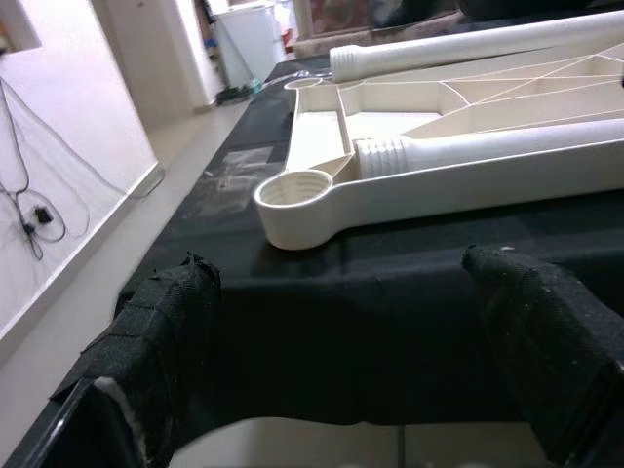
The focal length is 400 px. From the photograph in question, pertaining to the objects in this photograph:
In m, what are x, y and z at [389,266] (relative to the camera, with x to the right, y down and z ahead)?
(0.041, 0.018, 0.223)

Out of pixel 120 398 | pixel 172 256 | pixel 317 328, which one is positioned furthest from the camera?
pixel 172 256

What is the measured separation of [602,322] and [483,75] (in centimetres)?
42.8

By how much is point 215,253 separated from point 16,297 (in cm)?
130.4

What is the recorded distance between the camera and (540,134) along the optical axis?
0.825ft

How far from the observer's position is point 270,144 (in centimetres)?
42.8

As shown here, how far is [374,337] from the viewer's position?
212 mm

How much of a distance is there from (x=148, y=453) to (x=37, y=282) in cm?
152.5

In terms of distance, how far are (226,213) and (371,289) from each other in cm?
14.4

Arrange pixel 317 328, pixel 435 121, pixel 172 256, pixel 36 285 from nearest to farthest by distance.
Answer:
pixel 317 328
pixel 172 256
pixel 435 121
pixel 36 285

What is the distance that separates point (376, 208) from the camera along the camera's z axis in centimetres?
25.6

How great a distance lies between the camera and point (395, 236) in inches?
9.75

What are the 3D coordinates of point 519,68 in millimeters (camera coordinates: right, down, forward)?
(217, -177, 418)

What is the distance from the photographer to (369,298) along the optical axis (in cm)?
21.0

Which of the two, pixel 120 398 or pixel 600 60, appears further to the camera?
pixel 600 60

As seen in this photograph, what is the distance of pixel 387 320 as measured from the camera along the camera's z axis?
0.209 m

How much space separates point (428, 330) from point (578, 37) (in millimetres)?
426

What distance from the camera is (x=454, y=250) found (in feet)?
0.738

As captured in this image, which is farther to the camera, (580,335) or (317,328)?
(317,328)

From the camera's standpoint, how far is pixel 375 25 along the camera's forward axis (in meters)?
1.116

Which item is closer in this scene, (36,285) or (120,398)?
(120,398)

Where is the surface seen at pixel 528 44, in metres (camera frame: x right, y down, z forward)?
(0.242, -0.217, 0.446)

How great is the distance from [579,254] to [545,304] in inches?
6.47
